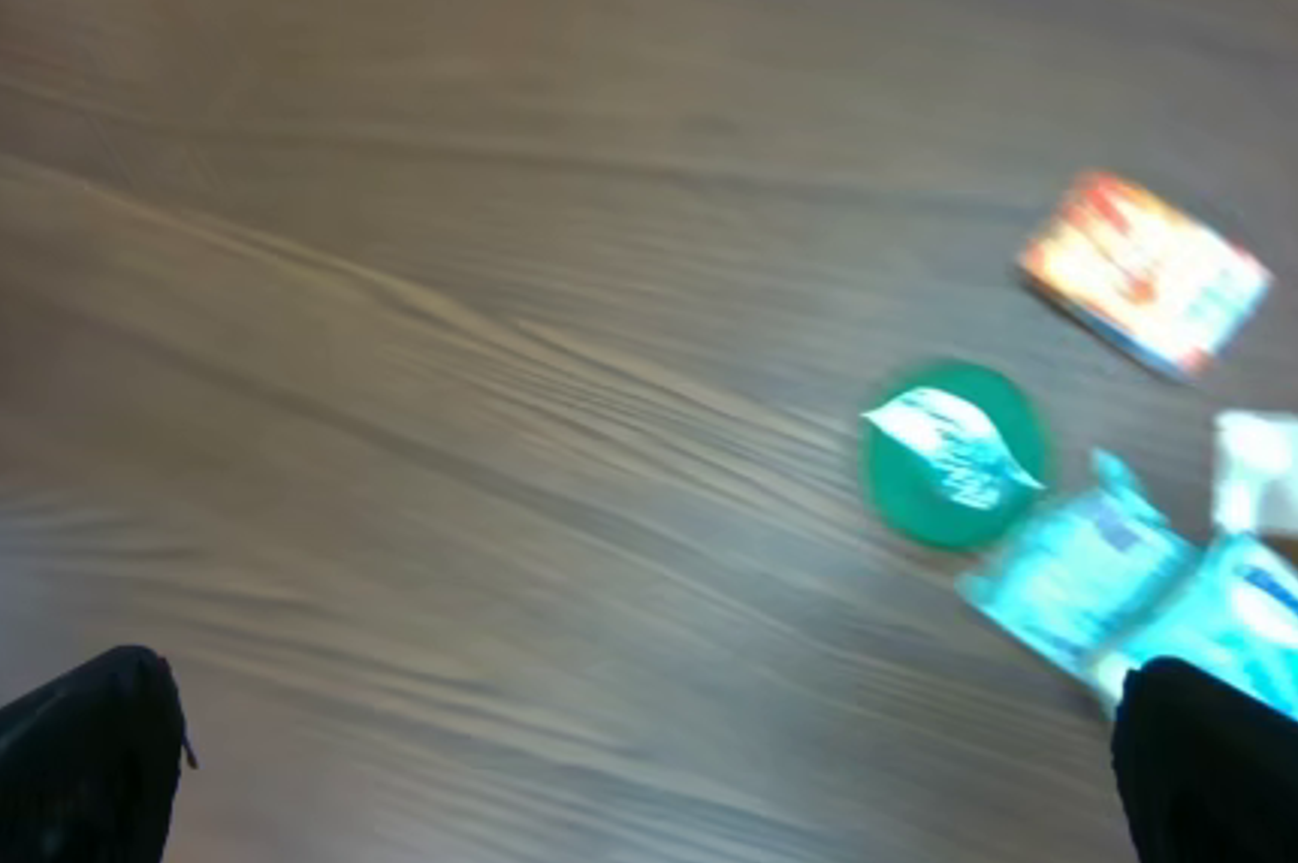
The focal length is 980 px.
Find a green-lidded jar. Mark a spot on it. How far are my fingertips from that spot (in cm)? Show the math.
Where the fingertips would meet: at (653, 702), depth ≈ 9.5 cm
Green-lidded jar: at (955, 454), depth ≈ 33.4 cm
Forward = object depth - fingertip depth = 33.4 - 9.5 = 23.9 cm
Right of the fingertips ≈ 10.3 cm
Down from the fingertips ≈ 0.3 cm
Total distance = √(forward² + right² + down²) = √(23.9² + 10.3² + 0.3²) = 26.0 cm
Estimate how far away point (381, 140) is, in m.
0.512
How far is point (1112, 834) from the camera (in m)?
0.374
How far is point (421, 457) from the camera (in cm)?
47.6
